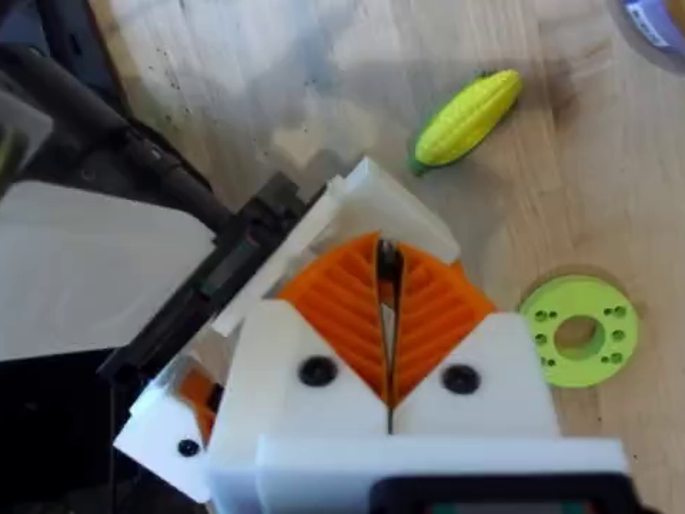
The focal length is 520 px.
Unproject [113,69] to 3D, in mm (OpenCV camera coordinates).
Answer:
(-162, -133, 379)

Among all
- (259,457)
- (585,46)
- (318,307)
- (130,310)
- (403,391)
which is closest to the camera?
(259,457)

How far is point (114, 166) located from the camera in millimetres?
218

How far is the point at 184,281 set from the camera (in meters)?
0.207

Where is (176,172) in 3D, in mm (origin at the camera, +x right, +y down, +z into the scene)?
(-74, -38, 238)

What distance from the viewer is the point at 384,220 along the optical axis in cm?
20.5

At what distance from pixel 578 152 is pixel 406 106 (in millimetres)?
128

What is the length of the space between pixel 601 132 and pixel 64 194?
1.102 feet

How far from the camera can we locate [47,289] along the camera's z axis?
165 mm

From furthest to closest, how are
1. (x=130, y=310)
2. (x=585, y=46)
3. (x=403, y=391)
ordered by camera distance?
(x=585, y=46), (x=130, y=310), (x=403, y=391)

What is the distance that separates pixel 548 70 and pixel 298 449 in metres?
0.327

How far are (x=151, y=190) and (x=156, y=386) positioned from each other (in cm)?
9.0

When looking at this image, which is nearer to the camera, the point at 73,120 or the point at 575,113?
the point at 73,120

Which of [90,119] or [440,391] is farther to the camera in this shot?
[90,119]

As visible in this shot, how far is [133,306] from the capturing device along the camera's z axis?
0.198m

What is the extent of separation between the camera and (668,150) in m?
0.355

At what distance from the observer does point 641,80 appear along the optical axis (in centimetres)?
34.4

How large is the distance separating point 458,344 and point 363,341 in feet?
0.087

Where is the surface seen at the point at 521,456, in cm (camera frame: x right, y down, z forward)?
(3.7, 4.1, 10.6)

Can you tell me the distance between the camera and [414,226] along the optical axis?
0.208 metres

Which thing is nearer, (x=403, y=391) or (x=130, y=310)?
(x=403, y=391)

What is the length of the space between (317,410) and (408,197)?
0.116m

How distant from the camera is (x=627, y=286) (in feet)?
1.270
